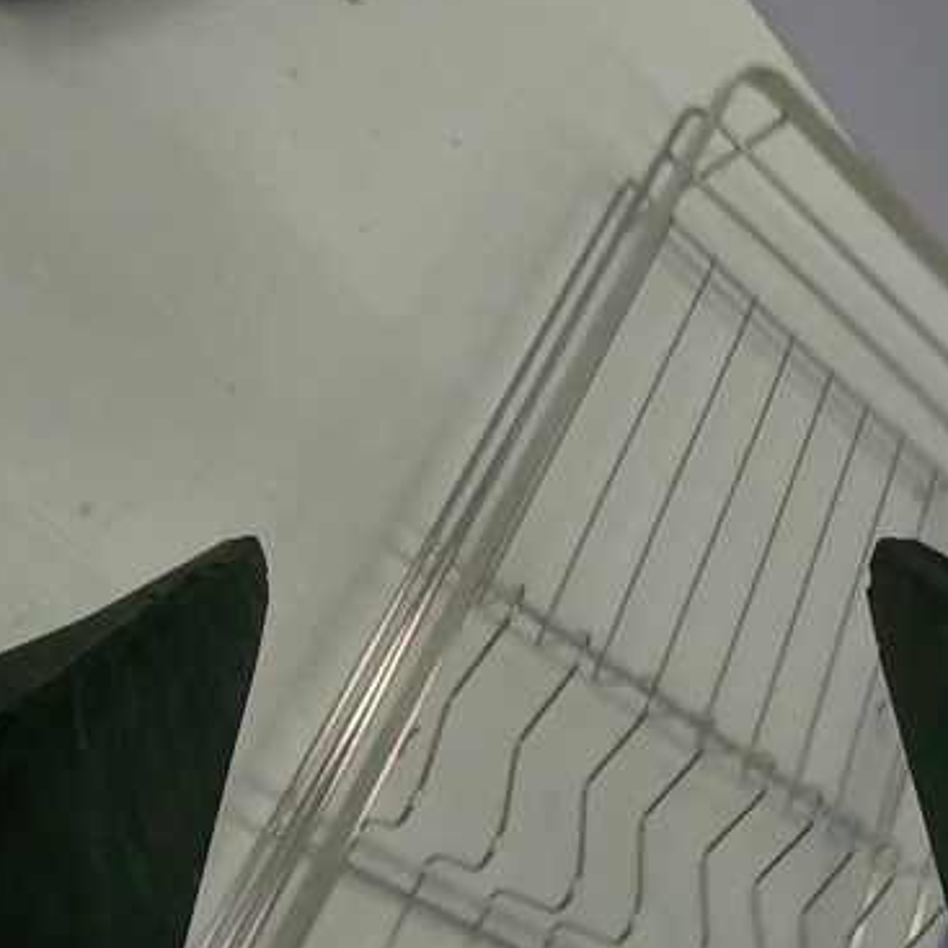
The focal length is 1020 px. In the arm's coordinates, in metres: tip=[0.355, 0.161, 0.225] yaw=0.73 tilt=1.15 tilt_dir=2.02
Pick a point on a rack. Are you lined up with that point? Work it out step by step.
Rack: at (603, 778)
Where the gripper would land if lowered vertically: (198, 610)
Offset right in the picture ≈ 0.164 m
Offset up in the picture ≈ -0.066 m
Picture right, in the arm's axes = (cos(yaw), sin(yaw)) = (cos(0.73), sin(0.73)) = (0.745, 0.667)
Picture up, in the arm's axes = (-sin(yaw), cos(yaw)) = (-0.667, 0.745)
Move = offset right × picture right + offset up × picture up = 0.164 × (0.745, 0.667) + (-0.066) × (-0.667, 0.745) = (0.166, 0.060) m
Target = tip + move = (0.355, 0.161) + (0.166, 0.060) = (0.521, 0.221) m
Distance to move = √(0.166² + 0.060²) = 0.177 m
Lined up (within 0.02 m)? 0.177 ≥ 0.02, so no
